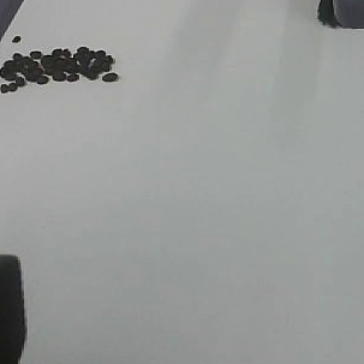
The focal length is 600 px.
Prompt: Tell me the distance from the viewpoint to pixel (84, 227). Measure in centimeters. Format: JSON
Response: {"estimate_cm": 41.5}

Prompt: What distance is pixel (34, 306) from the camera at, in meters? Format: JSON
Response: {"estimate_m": 0.389}

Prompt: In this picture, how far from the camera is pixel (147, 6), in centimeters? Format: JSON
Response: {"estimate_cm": 54.2}

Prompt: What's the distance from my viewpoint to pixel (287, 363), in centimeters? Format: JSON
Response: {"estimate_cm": 34.1}

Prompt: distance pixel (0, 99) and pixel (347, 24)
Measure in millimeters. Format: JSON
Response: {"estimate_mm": 295}

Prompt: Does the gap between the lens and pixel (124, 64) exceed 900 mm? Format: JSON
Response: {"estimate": false}

